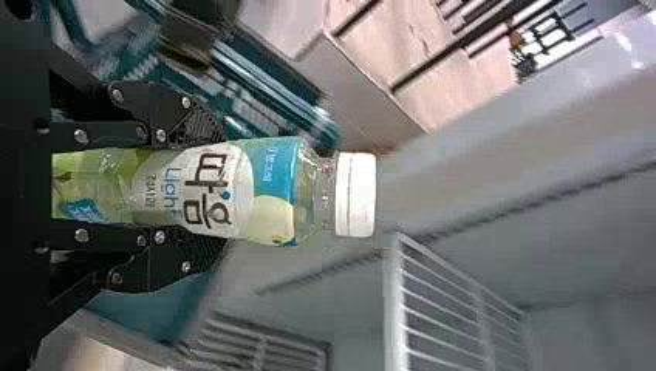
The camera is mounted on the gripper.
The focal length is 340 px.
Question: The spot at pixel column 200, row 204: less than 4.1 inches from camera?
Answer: no

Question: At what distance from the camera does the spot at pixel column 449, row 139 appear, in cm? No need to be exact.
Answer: 27 centimeters

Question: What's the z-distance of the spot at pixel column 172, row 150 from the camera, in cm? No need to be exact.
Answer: 15 centimeters

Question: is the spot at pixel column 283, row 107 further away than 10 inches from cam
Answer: no

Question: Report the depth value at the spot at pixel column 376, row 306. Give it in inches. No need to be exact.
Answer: 22 inches

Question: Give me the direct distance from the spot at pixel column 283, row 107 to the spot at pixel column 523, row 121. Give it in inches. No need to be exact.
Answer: 6 inches

